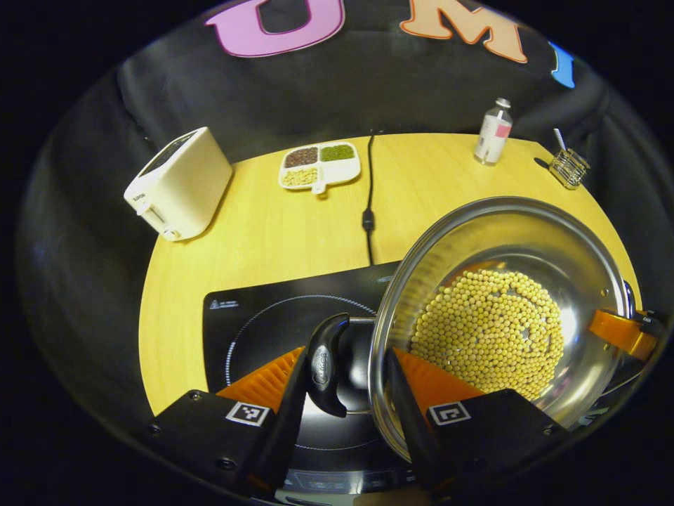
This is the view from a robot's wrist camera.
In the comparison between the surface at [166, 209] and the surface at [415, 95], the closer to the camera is the surface at [166, 209].
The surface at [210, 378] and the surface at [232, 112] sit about 0.552 m from each other.
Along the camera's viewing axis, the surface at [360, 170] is 0.384 m out.
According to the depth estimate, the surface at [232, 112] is 0.367 m from the camera.
